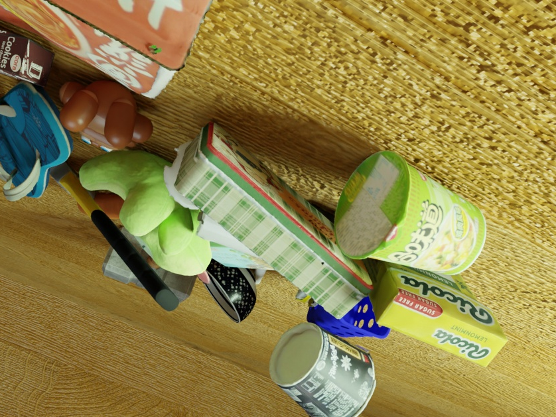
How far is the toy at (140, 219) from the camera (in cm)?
74.5
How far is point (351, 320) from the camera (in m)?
0.859
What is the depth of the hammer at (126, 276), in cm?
100.5
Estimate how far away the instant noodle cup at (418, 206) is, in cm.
54.6
